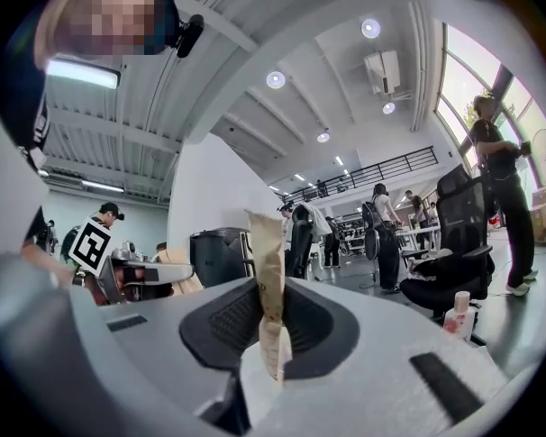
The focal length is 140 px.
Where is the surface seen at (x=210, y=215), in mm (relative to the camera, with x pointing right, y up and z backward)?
(-1160, 43, -2378)

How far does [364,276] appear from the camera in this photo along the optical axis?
2.396 meters

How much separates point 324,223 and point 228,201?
2.307m

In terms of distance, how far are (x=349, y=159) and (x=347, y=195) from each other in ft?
6.661

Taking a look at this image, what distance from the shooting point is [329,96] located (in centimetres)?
378.9

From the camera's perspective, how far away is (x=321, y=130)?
5621mm

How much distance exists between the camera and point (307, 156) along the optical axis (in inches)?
254.13

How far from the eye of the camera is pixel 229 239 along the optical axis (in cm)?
135.1

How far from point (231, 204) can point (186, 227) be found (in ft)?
4.934

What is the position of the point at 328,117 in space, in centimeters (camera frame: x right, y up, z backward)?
(240.5, 430.8, -473.2)

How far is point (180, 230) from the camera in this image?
1401 millimetres

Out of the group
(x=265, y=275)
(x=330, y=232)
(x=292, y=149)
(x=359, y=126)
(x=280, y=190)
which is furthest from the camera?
(x=280, y=190)

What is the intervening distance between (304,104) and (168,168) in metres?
5.417

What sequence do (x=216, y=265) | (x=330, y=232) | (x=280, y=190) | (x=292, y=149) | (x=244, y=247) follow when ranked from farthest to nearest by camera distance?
(x=280, y=190), (x=292, y=149), (x=244, y=247), (x=216, y=265), (x=330, y=232)

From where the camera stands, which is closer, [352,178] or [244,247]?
[244,247]

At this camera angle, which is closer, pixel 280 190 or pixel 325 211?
pixel 325 211

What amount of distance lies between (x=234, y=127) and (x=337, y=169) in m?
5.232

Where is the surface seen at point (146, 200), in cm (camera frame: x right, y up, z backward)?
(-397.0, 51.7, -330.0)

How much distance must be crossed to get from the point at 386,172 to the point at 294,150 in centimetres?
462.2

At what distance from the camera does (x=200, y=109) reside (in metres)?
1.296

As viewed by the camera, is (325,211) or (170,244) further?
(325,211)

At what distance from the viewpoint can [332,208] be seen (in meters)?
5.747

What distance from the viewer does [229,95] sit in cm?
106.5
